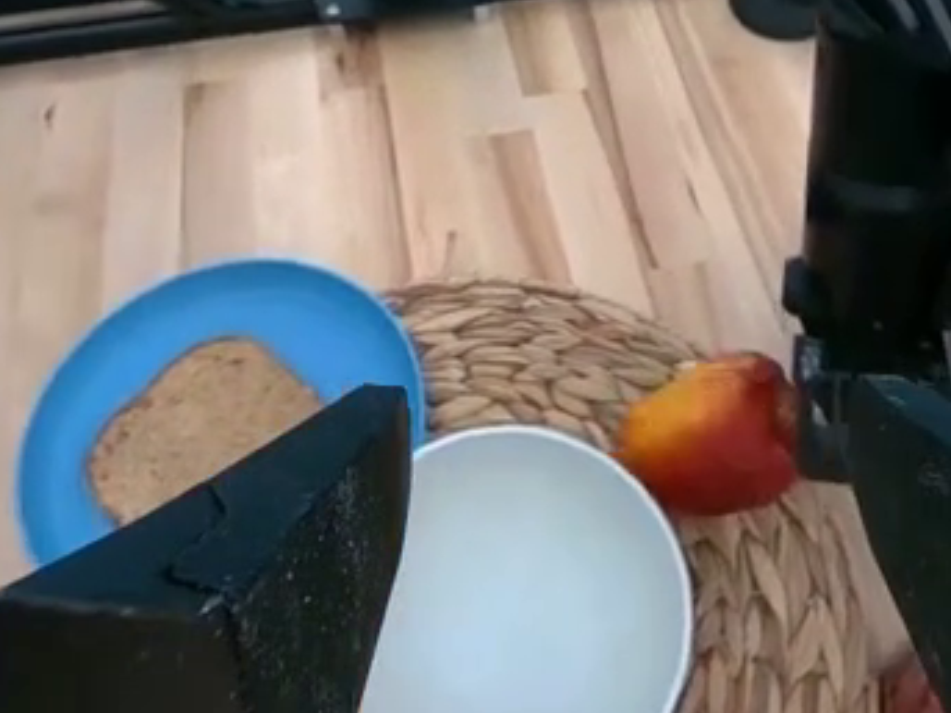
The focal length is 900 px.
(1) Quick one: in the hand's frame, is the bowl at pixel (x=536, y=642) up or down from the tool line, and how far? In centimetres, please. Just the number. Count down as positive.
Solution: 24.4
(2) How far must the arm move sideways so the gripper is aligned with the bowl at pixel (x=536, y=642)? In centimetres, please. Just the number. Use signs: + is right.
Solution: -1.9
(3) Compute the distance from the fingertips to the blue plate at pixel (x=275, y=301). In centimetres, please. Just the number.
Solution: 42.6
